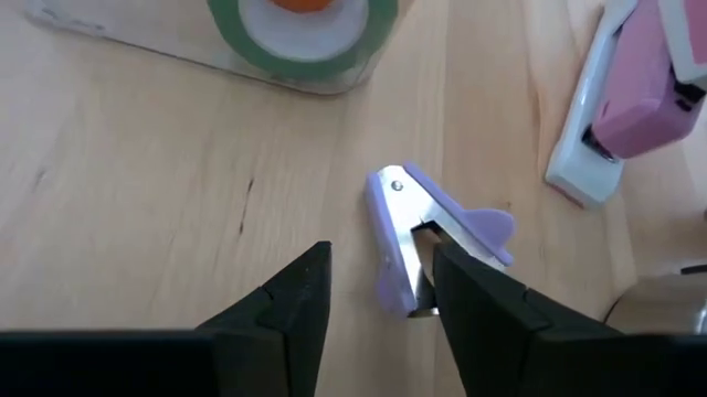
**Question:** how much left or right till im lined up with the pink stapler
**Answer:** 99 millimeters right.

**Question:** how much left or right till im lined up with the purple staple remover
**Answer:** 10 millimeters right.

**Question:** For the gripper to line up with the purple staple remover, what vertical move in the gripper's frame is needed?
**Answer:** 9 millimeters up.

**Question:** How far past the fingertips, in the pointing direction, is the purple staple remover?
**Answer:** 19 millimeters.

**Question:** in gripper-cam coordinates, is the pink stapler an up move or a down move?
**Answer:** Up.

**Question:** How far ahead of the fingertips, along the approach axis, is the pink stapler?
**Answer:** 44 millimeters.

